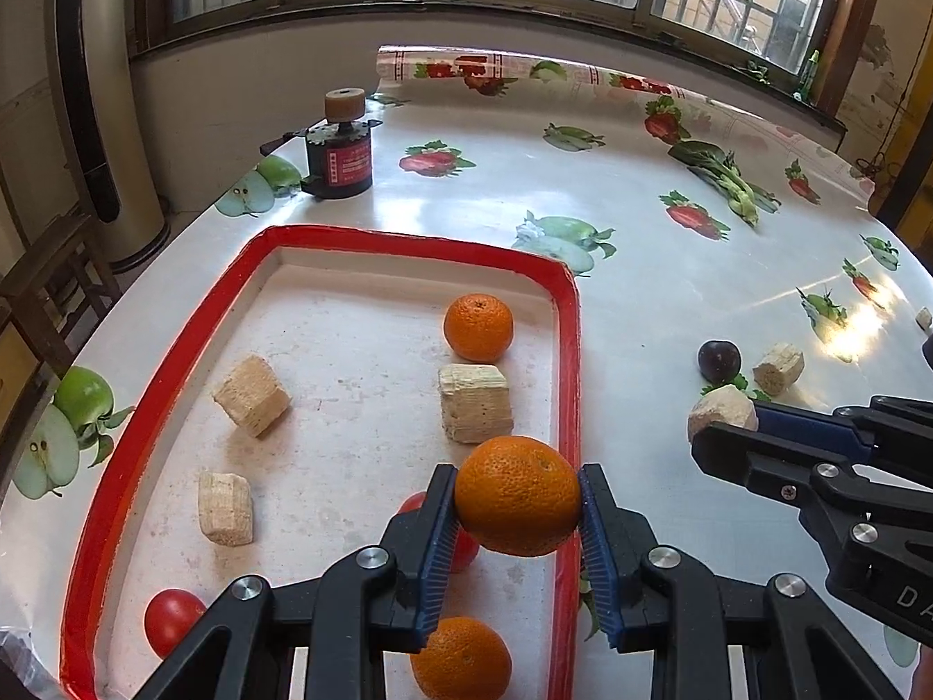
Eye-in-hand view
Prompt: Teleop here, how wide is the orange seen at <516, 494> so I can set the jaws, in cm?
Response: Roughly 3.3 cm.

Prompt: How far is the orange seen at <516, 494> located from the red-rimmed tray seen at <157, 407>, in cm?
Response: Roughly 18.7 cm.

